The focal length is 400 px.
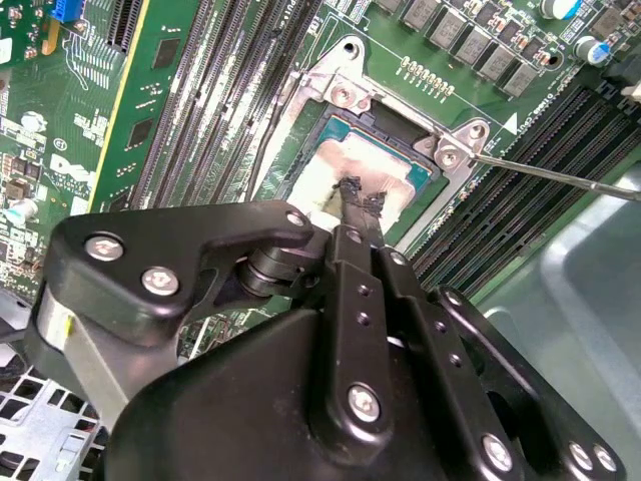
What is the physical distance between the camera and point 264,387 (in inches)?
2.54

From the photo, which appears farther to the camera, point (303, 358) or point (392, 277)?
point (392, 277)

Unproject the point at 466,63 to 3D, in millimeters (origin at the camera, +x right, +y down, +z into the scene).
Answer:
(49, -58, 131)

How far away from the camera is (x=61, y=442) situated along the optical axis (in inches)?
8.89

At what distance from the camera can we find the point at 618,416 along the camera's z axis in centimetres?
12.5

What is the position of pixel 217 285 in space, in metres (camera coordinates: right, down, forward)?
(-0.026, 0.012, 0.102)

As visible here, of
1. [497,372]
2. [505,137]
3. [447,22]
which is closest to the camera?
[497,372]

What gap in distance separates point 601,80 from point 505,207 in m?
0.057

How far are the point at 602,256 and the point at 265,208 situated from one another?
0.447 ft

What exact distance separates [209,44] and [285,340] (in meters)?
0.106

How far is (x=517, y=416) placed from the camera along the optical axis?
0.307 ft

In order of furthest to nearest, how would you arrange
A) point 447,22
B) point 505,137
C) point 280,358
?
point 505,137 > point 447,22 > point 280,358

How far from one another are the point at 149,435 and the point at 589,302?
162 millimetres

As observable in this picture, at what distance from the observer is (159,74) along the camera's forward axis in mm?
127

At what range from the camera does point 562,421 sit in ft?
0.282

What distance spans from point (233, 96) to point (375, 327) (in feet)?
0.333

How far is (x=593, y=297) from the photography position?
15.2cm

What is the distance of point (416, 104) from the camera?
0.144 m

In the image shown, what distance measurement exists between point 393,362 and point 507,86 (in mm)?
103

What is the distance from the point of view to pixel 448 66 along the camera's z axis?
136mm

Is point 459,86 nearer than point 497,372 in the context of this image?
No

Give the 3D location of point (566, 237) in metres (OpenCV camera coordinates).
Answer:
(0.108, 0.000, 0.172)

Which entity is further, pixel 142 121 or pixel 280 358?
pixel 142 121
